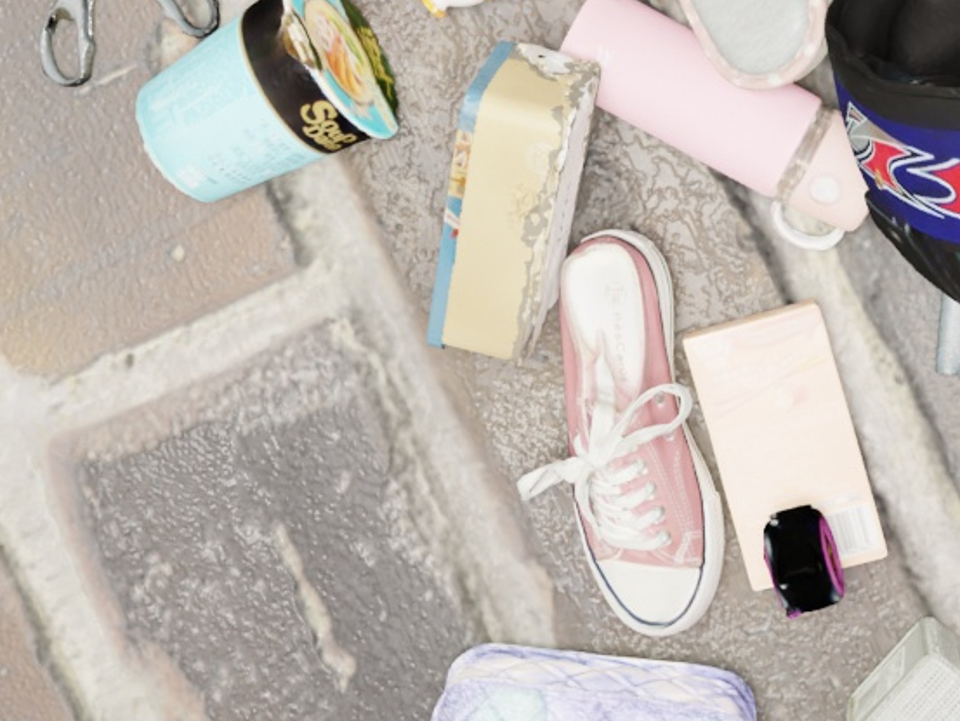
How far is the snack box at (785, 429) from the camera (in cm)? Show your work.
Edge pixels: (772, 309), (846, 568)
Physical size across the line of sight ≈ 16.0 cm
Size in pixels = √((846 - 772)² + (568 - 309)²) = 269 px
Focal length ≈ 1590 px
Depth = focal length · physical size / size in pixels = 1590 · 16.0 / 269 = 94.6 cm
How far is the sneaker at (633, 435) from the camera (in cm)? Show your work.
Edge pixels: (584, 236), (671, 635)
Physical size across the line of sight ≈ 23.2 cm
Size in pixels = √((671 - 584)² + (635 - 236)²) = 408 px
Depth = focal length · physical size / size in pixels = 1590 · 23.2 / 408 = 90.4 cm
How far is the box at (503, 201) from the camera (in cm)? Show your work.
Edge pixels: (539, 45), (478, 354)
Physical size across the line of sight ≈ 17.6 cm
Size in pixels = √((539 - 478)² + (354 - 45)²) = 315 px
Depth = focal length · physical size / size in pixels = 1590 · 17.6 / 315 = 88.8 cm
